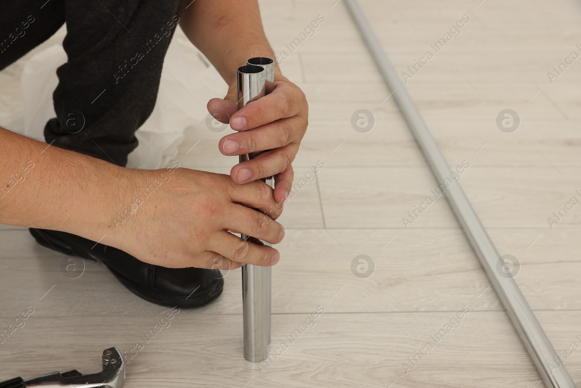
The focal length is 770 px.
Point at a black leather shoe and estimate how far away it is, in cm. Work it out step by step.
Position in the image: (141, 271)
Edges: (29, 230), (218, 296)
Size in pixels = √((218 − 29)² + (296 − 230)²) = 200 px
True size ≈ 21.0 cm
Depth = focal length × true size / size in pixels = 770 × 21.0 / 200 = 80.8 cm
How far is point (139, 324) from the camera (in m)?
0.788
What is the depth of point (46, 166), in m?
0.634
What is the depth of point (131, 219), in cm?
64.8
